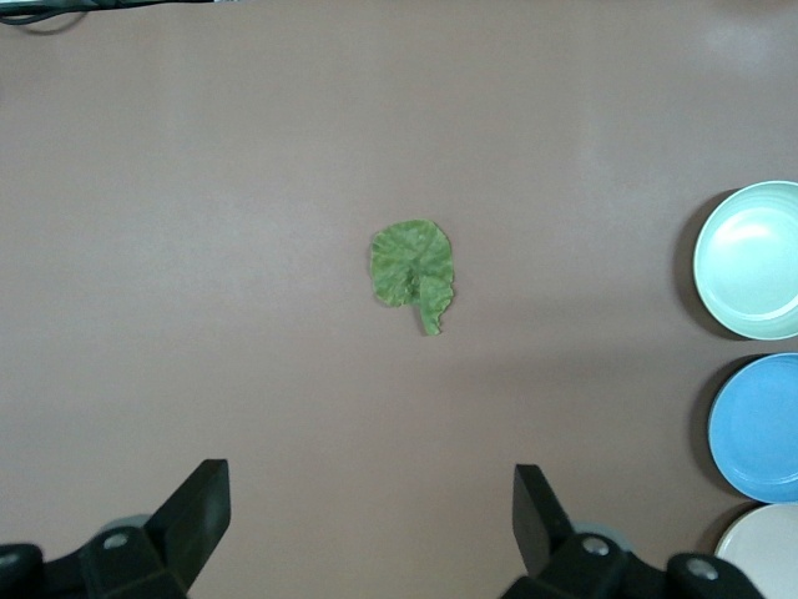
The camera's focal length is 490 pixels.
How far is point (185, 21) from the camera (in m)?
0.60
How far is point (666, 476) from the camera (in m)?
0.64
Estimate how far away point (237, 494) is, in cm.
63.6
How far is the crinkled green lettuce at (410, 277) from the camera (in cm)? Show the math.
Physical size ~ 10.3 cm
Opposite edges: (372, 279), (453, 276)
Size in the image = sqrt((453 - 372)**2 + (279 - 276)**2) = 81 px
Depth = focal length * physical size / size in the image = 490 * 10.3 / 81 = 62.3 cm
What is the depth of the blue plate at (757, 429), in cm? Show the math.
Physical size ~ 17.9 cm
Opposite edges: (752, 362), (752, 498)
Size in the image = 498 - 362 = 136 px
Depth = focal length * physical size / size in the image = 490 * 17.9 / 136 = 64.5 cm
